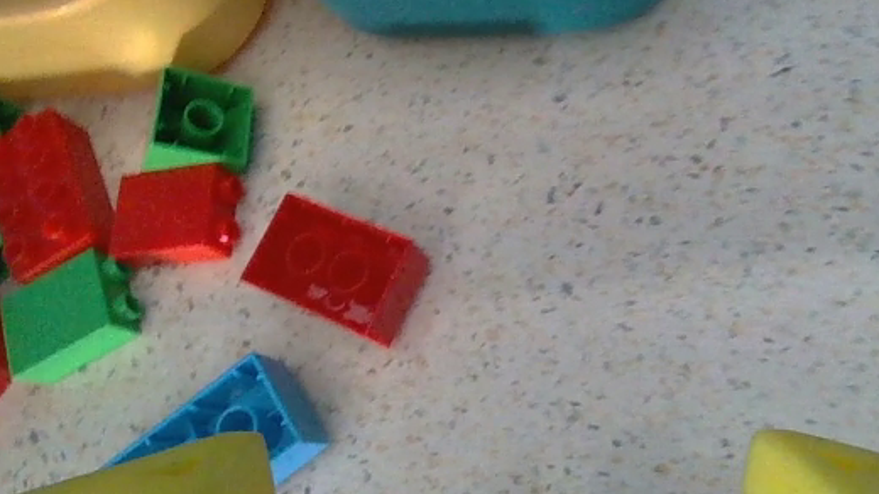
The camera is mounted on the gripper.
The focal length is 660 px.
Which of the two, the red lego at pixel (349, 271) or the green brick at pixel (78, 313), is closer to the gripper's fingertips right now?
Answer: red lego
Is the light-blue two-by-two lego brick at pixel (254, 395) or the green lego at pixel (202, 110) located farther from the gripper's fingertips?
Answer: green lego
